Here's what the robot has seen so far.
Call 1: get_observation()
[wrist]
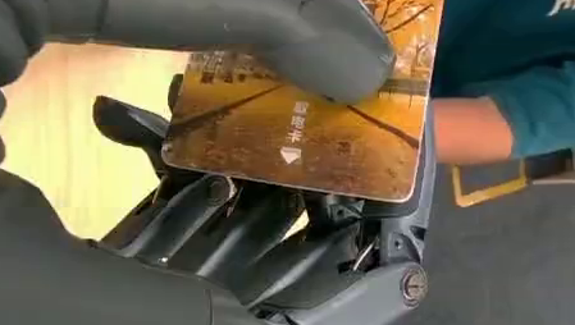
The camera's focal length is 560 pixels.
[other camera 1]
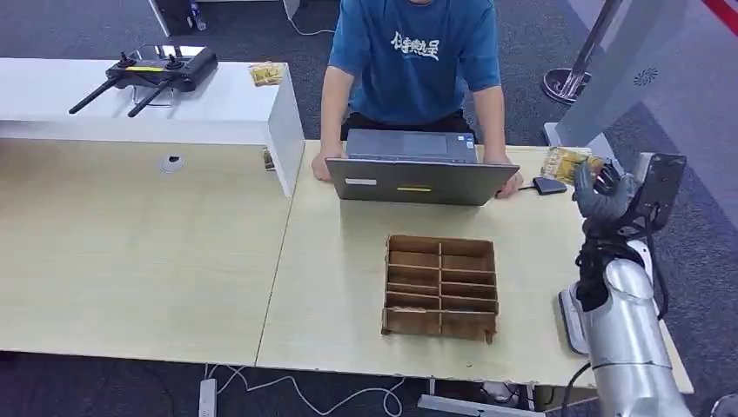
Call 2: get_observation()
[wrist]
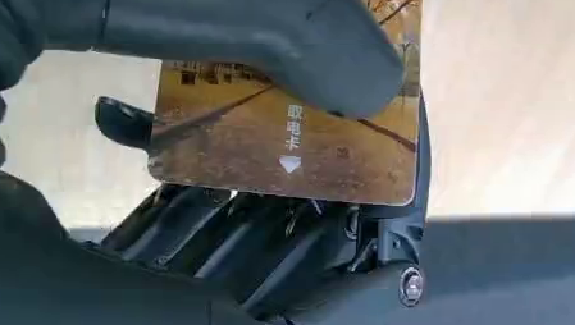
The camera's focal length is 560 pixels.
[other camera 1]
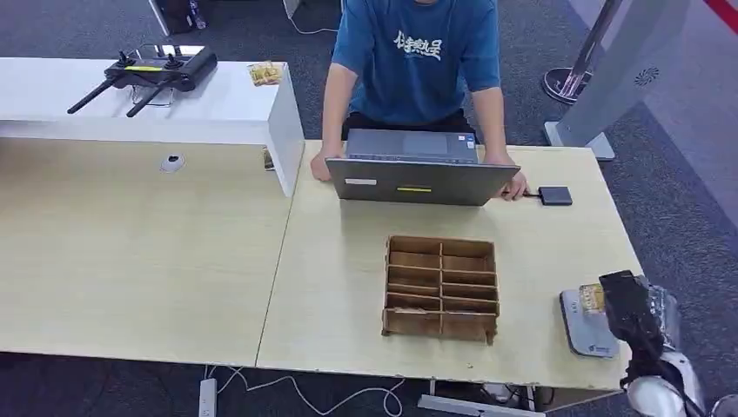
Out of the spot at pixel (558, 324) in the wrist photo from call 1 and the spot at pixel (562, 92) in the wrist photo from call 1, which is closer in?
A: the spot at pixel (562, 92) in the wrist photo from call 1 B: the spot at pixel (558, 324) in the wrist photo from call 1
A: the spot at pixel (562, 92) in the wrist photo from call 1
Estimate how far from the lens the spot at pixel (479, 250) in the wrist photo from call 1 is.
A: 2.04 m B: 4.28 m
A: 2.04 m
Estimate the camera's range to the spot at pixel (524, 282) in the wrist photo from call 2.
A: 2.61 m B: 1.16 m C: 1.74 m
C: 1.74 m
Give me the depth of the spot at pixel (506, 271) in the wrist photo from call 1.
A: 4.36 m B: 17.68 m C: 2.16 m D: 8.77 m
C: 2.16 m
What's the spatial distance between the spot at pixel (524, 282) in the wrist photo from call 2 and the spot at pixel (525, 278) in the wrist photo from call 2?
0.02 m
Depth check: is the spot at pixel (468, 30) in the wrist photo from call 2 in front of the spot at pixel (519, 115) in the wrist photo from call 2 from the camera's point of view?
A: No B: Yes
B: Yes
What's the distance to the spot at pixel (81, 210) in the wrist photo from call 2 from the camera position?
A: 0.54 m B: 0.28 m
B: 0.28 m
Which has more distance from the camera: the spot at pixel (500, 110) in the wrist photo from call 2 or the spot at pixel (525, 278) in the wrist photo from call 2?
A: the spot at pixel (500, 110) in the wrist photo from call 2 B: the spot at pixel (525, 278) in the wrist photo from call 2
B: the spot at pixel (525, 278) in the wrist photo from call 2
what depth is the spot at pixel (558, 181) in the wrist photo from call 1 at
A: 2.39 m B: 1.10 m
A: 2.39 m
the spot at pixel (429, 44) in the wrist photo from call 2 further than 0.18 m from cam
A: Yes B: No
A: Yes
